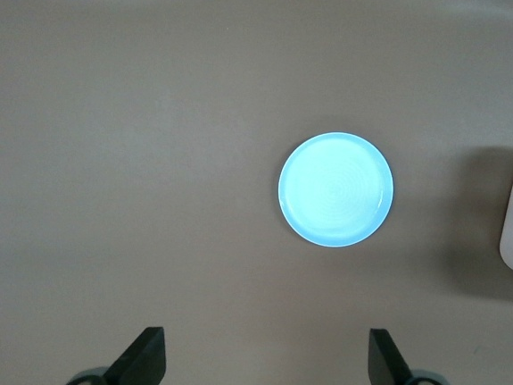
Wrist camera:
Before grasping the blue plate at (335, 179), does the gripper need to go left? no
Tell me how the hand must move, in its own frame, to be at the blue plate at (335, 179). right: 0.088 metres, up: 0.088 metres, forward: 0.416 metres
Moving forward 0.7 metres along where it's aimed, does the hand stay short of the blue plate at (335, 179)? no
